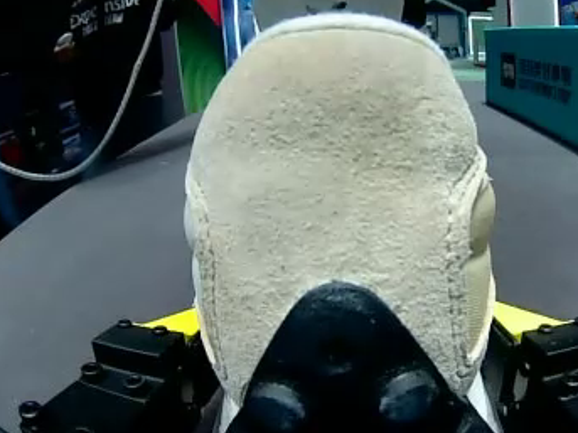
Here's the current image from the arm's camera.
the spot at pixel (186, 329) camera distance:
97 millimeters.
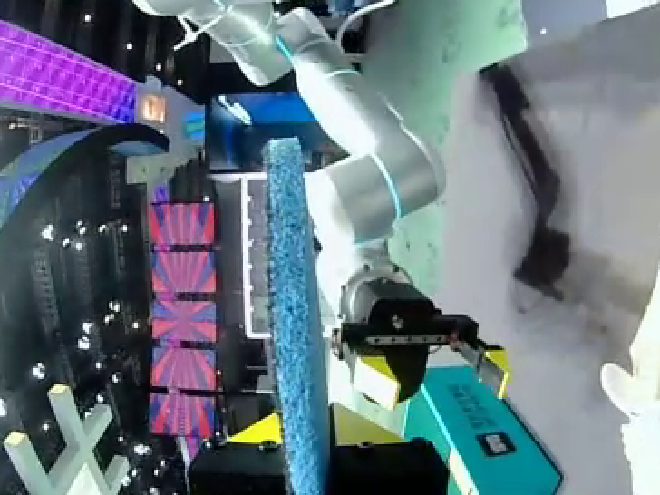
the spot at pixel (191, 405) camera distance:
7215 millimeters.
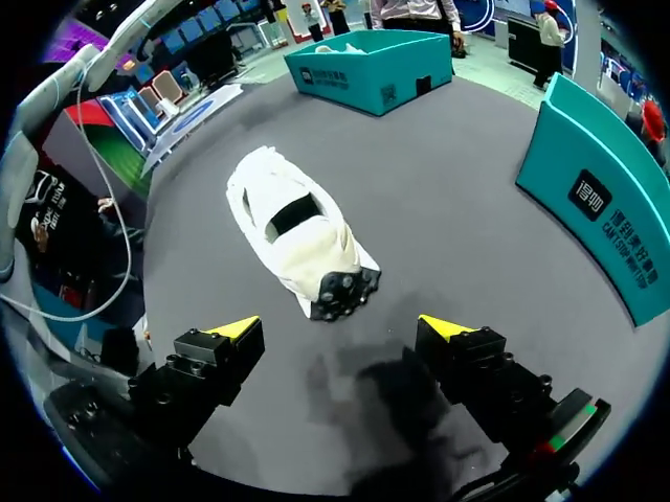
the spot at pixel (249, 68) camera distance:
4597 millimeters.
